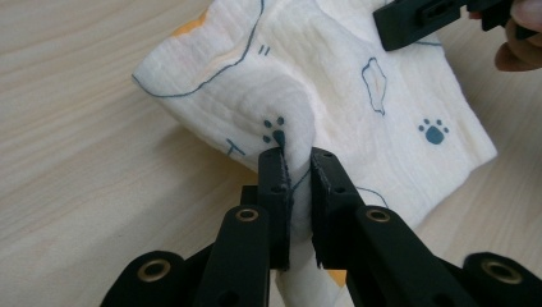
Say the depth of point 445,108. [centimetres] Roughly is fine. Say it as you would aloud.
Seventeen centimetres

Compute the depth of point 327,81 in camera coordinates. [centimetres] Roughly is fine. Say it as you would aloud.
Eleven centimetres

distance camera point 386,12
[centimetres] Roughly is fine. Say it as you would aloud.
Thirteen centimetres

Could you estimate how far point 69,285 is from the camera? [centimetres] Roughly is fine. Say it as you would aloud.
Twelve centimetres

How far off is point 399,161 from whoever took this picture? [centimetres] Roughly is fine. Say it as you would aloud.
Fourteen centimetres

